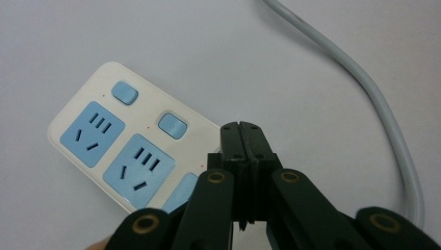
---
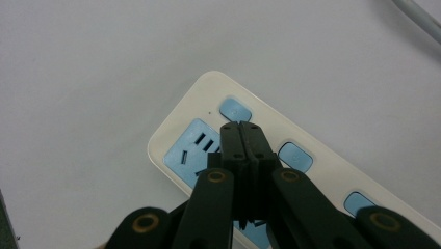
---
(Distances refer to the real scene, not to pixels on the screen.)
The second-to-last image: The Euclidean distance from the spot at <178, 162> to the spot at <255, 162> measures 6.7 centimetres.
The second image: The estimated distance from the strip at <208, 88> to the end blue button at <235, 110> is 2.2 centimetres.
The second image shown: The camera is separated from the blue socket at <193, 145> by 13.5 centimetres.
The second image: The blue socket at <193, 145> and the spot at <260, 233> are 6.0 centimetres apart.
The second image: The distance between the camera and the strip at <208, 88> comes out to 14.0 centimetres.
